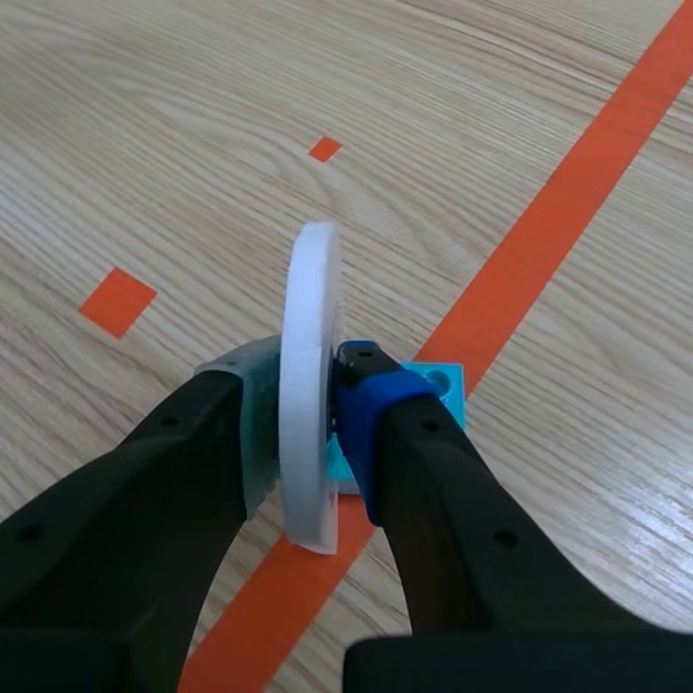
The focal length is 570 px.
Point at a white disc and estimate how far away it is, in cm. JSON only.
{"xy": [311, 331], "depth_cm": 9.3}
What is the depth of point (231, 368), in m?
0.101
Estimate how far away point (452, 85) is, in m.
0.216
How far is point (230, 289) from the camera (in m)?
0.184
